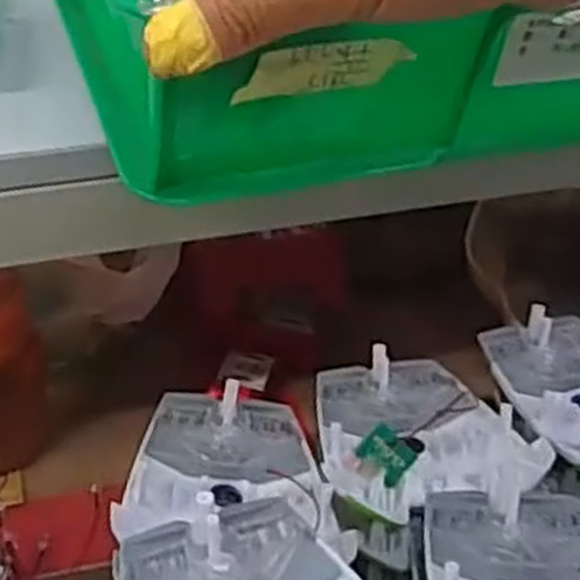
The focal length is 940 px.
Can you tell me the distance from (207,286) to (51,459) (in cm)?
14.8

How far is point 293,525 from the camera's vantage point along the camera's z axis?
36.9 centimetres

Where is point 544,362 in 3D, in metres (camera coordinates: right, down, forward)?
(0.134, 0.037, 0.528)

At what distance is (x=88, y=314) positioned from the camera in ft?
1.86

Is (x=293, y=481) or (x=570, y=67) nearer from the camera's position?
(x=570, y=67)

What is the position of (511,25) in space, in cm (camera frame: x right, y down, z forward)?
(7.3, -8.8, 31.4)

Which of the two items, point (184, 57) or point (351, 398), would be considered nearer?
point (184, 57)

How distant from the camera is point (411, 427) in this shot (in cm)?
48.9

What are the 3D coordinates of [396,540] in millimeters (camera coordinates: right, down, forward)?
(47, 113, 449)

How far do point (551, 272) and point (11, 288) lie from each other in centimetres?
38.8

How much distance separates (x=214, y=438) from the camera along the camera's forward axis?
0.47 m

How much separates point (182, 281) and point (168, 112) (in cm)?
33.8

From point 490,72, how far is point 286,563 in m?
0.19

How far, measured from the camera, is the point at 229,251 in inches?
24.56

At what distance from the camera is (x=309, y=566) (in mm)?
357

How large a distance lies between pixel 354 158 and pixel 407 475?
0.18 metres

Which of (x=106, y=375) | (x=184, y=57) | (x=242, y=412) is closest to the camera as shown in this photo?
(x=184, y=57)

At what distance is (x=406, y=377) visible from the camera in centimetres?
51.8

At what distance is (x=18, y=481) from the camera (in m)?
0.55

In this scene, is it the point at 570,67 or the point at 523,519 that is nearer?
the point at 570,67

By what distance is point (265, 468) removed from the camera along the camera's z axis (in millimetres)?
463

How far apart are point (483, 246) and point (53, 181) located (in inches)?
16.14

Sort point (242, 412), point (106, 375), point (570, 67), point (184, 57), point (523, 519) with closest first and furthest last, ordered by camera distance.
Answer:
point (184, 57)
point (570, 67)
point (523, 519)
point (242, 412)
point (106, 375)
